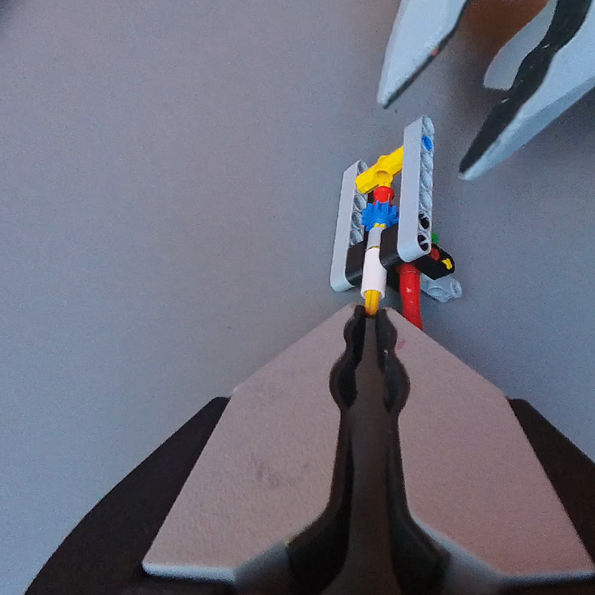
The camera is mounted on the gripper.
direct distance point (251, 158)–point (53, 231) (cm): 7
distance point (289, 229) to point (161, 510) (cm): 12
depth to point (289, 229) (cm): 18
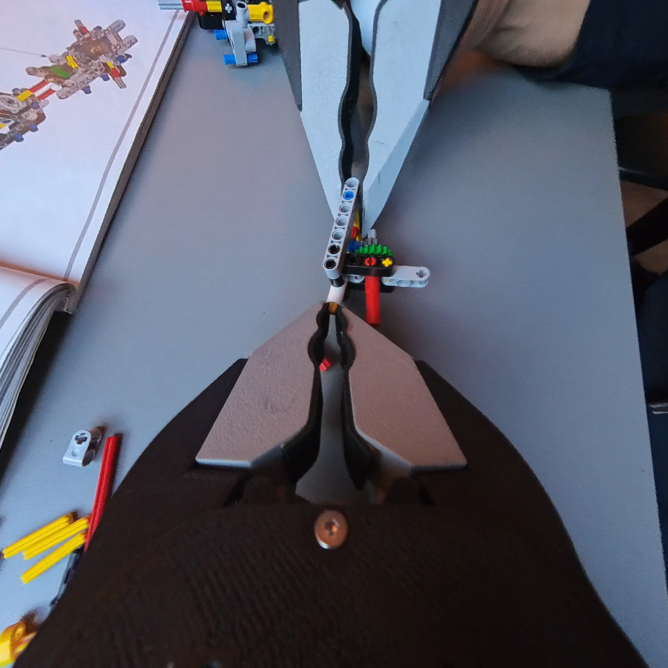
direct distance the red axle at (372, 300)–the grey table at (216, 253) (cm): 10
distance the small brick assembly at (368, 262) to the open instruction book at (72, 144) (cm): 19
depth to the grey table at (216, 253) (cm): 16
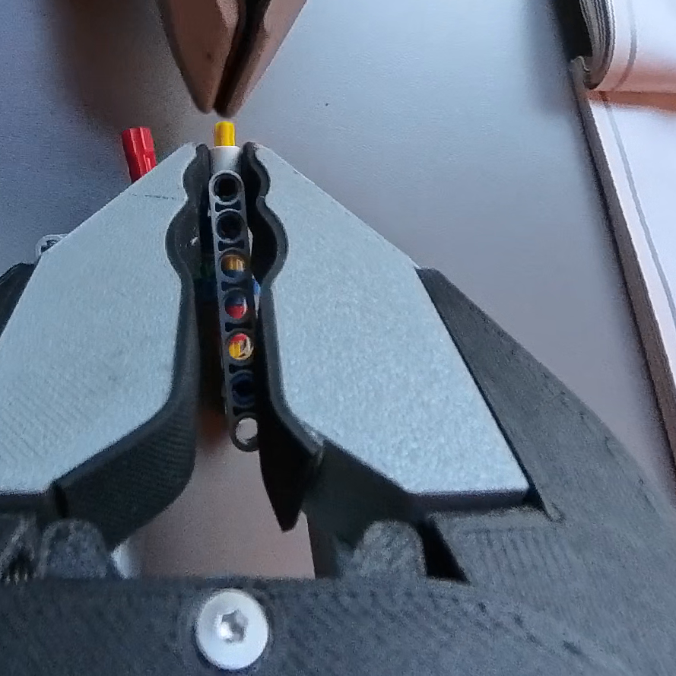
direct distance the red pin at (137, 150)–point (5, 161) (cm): 3
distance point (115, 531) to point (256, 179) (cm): 7
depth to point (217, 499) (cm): 16
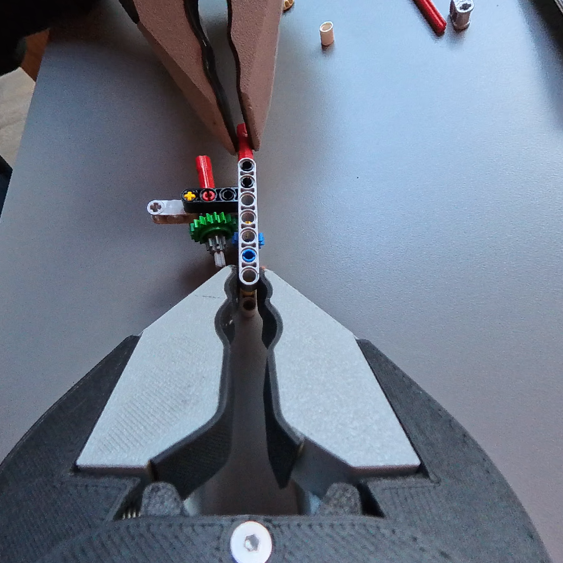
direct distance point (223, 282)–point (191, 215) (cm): 5
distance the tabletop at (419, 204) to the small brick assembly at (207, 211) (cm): 9
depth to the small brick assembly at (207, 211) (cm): 15
